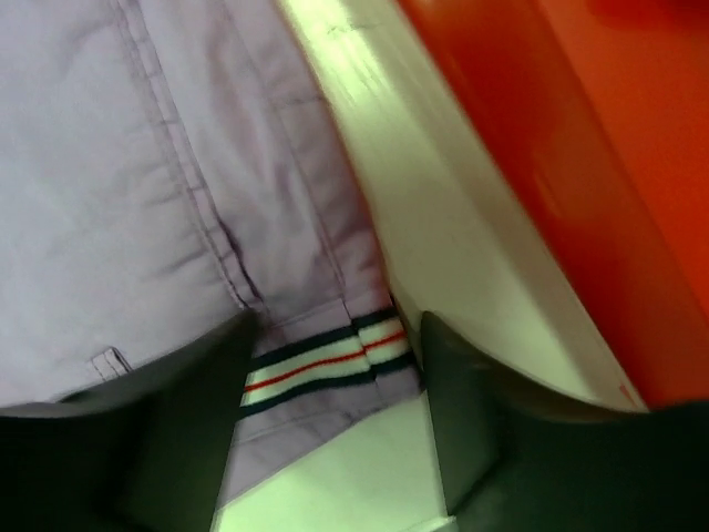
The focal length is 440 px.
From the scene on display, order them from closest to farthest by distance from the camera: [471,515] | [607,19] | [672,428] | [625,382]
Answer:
[672,428]
[471,515]
[607,19]
[625,382]

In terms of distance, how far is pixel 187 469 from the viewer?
0.283 feet

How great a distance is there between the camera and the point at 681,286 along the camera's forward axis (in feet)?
0.44

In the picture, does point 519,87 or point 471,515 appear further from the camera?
point 519,87

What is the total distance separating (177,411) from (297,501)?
0.383 ft

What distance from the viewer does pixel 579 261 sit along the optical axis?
135 millimetres

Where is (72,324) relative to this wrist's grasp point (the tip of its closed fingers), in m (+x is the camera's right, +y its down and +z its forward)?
(-0.097, 0.002, 0.008)

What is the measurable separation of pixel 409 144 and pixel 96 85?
9.6 centimetres

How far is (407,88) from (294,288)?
71 mm

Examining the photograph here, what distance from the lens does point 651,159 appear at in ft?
0.41

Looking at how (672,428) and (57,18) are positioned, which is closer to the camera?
(672,428)

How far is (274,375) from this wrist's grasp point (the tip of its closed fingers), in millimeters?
31

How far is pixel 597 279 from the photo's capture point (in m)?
0.14

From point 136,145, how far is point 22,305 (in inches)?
3.01

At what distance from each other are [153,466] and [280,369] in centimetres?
8.3

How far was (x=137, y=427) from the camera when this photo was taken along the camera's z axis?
6.7 cm

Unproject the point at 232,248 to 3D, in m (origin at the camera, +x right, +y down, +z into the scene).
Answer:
(-0.040, -0.008, 0.142)

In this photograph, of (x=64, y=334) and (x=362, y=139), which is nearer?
(x=362, y=139)

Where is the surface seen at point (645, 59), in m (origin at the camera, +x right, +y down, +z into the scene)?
(0.078, -0.058, 0.116)

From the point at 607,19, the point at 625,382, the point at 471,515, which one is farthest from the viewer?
the point at 625,382

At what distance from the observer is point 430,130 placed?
0.415ft

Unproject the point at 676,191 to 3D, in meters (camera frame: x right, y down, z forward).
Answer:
(0.094, -0.024, 0.126)

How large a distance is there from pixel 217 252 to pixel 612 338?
5.21 inches

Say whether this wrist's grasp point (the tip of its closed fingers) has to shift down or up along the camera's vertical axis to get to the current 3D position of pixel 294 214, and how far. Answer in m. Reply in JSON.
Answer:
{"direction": "up", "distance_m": 0.035}

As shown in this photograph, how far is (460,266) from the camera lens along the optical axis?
0.455 ft

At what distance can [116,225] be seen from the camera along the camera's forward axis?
0.475ft

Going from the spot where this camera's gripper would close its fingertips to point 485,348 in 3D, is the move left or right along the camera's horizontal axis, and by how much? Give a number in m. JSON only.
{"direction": "right", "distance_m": 0.051}
